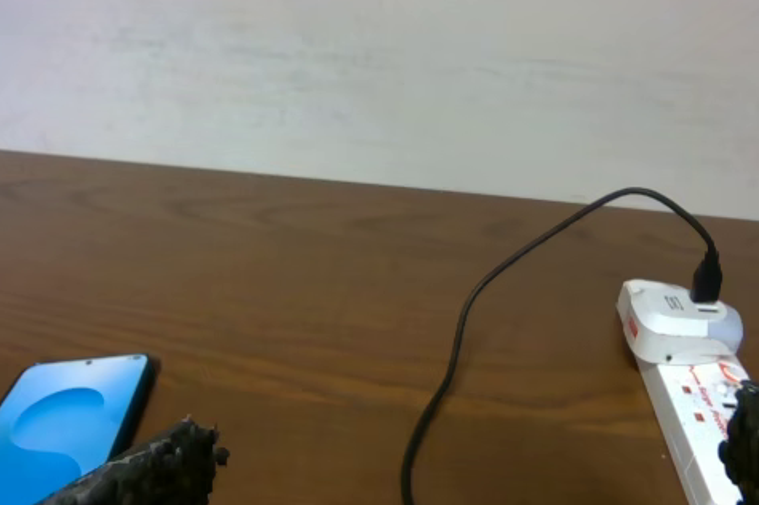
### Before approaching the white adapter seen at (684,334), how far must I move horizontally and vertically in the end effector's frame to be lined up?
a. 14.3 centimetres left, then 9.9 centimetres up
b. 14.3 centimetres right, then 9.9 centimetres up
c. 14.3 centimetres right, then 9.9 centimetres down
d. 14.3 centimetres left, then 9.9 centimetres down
c.

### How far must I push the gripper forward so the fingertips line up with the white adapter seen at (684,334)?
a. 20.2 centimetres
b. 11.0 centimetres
a.

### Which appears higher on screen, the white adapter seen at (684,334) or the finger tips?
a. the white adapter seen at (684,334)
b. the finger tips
a.

